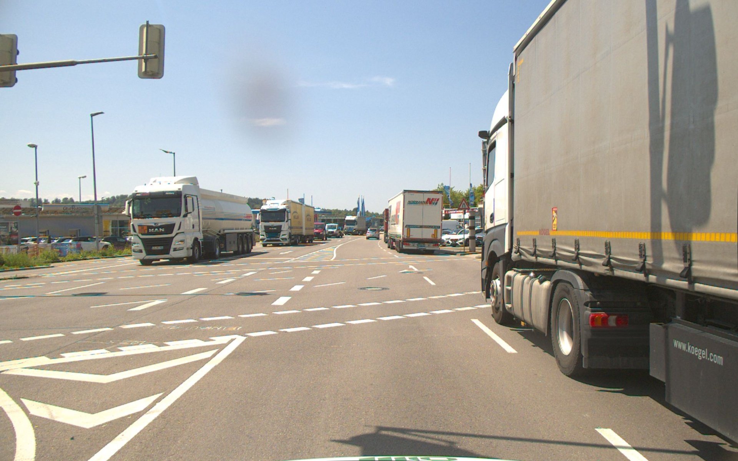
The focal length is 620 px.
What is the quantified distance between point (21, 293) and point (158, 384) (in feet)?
38.6

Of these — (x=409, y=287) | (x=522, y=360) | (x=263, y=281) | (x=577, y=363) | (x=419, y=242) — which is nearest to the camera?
(x=577, y=363)

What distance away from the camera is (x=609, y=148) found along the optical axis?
5.55 metres

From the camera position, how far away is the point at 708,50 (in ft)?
13.0

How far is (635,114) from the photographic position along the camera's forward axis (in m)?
4.99

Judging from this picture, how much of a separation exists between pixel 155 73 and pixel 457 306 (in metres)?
9.44

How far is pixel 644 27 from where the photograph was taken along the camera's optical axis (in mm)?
4872

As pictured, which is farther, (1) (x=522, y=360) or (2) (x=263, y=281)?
(2) (x=263, y=281)

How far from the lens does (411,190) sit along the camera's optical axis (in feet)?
128

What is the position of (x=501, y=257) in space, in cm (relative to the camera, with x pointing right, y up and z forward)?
(212, -48, 1041)

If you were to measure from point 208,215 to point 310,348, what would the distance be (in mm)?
24770

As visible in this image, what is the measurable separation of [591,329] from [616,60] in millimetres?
2676

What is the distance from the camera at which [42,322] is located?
10218 millimetres

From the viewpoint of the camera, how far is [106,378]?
6283 millimetres

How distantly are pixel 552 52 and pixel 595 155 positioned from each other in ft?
6.47

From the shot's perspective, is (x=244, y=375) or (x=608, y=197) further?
(x=244, y=375)

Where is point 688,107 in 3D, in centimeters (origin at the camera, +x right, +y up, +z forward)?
(212, 77, 419)

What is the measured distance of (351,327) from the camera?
31.7 ft

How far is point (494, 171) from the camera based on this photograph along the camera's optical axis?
1090 cm

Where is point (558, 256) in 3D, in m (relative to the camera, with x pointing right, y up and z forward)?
(2.13, -0.33, 7.20)

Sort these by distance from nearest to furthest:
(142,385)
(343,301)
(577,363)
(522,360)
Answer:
1. (142,385)
2. (577,363)
3. (522,360)
4. (343,301)

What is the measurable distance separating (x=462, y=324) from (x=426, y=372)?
3490mm

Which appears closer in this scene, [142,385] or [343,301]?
[142,385]
